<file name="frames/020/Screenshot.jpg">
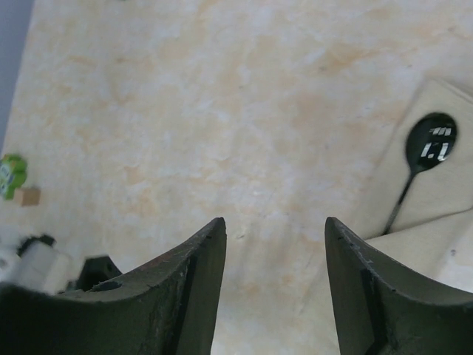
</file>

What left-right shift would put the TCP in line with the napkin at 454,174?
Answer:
I'd say 158 millimetres right.
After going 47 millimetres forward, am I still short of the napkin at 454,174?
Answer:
Yes
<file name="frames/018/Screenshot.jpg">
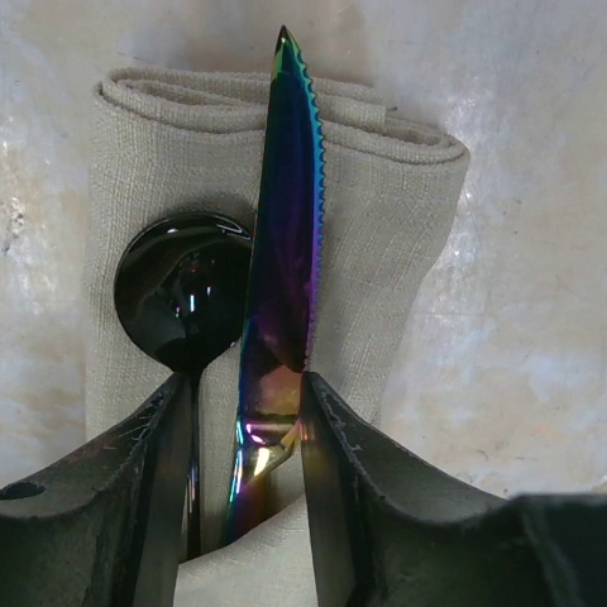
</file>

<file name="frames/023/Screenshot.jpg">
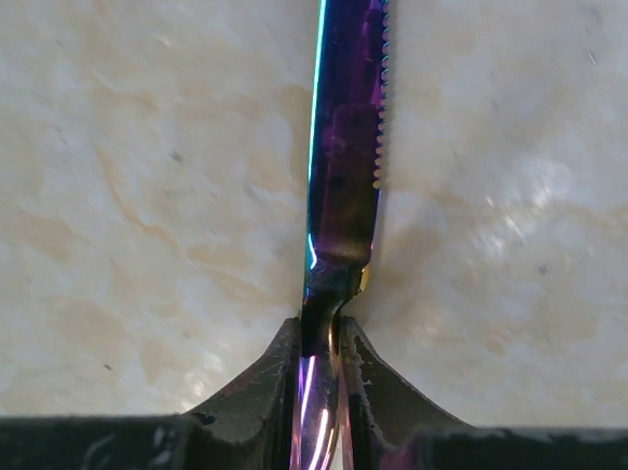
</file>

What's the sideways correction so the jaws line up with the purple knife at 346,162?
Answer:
7 millimetres right, approximately.
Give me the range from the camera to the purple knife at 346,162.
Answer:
Depth: 119 millimetres.
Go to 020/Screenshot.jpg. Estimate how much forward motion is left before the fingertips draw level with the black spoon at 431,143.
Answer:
It's 123 millimetres.
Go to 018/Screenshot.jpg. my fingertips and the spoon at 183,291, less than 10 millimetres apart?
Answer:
No
